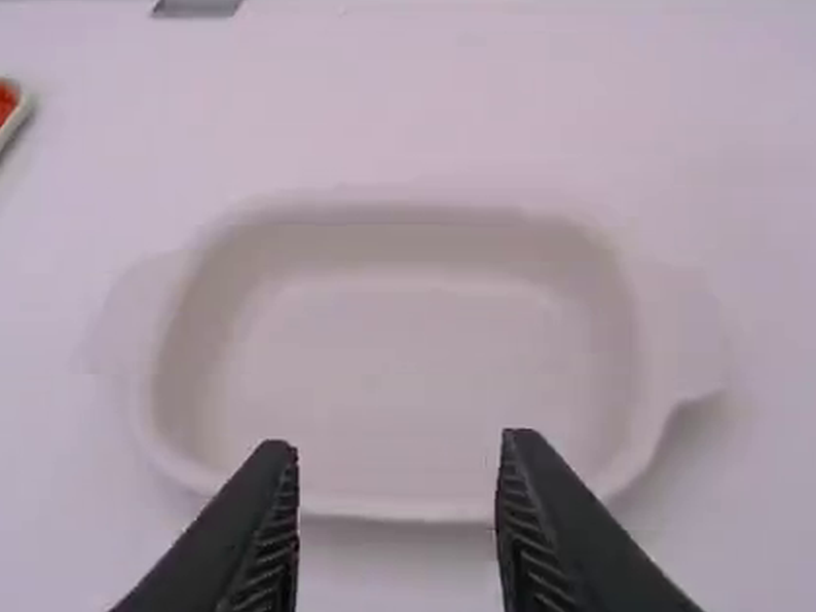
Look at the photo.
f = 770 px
What's the span of the white round shallow dish along its longest direction in inches?
Answer: My estimate is 8.7 in.
depth from camera for the white round shallow dish
(Unit: inches)
Answer: The depth is 13.1 in.
